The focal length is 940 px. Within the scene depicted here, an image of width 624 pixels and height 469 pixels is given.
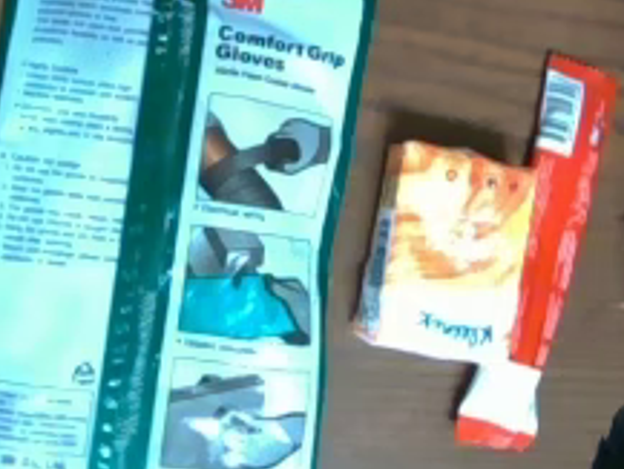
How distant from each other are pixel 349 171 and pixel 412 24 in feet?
0.21

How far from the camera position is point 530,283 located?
0.37 m

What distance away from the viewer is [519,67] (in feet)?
1.25

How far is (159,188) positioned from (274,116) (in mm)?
49

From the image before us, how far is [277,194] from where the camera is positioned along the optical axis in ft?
1.12

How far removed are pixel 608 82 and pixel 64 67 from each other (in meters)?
0.22

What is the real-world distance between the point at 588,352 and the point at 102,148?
0.21 m

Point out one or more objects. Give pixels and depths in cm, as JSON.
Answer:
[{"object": "green glove pack", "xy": [165, 240], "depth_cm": 33.2}]

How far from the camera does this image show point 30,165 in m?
0.33

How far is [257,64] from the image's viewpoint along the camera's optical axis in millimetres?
338

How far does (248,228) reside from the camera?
0.34 m

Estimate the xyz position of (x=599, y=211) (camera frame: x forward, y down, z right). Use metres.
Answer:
(0.391, -0.010, 0.115)

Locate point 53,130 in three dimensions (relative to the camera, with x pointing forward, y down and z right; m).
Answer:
(0.326, -0.037, -0.093)

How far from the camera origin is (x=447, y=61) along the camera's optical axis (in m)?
0.37

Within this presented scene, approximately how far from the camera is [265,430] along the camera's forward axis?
1.121 ft
